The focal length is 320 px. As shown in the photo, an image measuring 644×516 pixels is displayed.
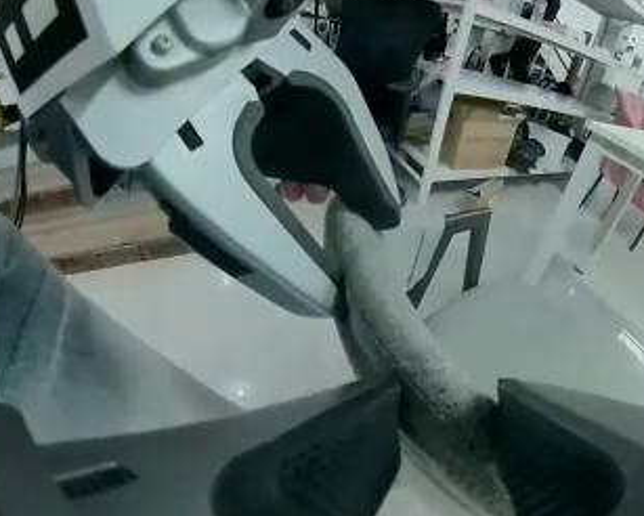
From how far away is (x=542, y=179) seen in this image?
1.960m

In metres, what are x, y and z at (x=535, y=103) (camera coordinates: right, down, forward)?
(1.127, -0.870, 1.331)

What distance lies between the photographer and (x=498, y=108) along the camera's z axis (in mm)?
1410

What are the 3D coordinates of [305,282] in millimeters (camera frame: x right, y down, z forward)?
(-7, 9, 130)

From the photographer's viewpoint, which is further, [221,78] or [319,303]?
[319,303]

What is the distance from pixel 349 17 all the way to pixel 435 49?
2.319 metres

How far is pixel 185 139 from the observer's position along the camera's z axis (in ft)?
0.339

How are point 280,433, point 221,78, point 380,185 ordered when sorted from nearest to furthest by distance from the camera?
point 280,433 < point 221,78 < point 380,185

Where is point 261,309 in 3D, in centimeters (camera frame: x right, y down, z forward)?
(-21.4, 17.7, 116.0)

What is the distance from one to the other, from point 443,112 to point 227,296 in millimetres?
1190

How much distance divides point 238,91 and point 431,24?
4.923ft

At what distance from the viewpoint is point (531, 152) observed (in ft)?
5.029

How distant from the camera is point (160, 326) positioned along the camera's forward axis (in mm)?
1115

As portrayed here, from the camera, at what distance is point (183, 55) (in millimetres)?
89

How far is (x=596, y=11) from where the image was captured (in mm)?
1453

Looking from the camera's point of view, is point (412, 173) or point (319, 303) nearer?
point (319, 303)

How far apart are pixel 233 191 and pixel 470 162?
5.609 feet

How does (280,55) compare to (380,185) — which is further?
(380,185)

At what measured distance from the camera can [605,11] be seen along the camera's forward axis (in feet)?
4.428

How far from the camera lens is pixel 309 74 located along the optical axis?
0.136 meters

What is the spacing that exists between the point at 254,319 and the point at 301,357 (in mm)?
217

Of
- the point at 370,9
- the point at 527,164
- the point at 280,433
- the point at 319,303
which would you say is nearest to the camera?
the point at 280,433

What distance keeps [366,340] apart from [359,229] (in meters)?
0.056
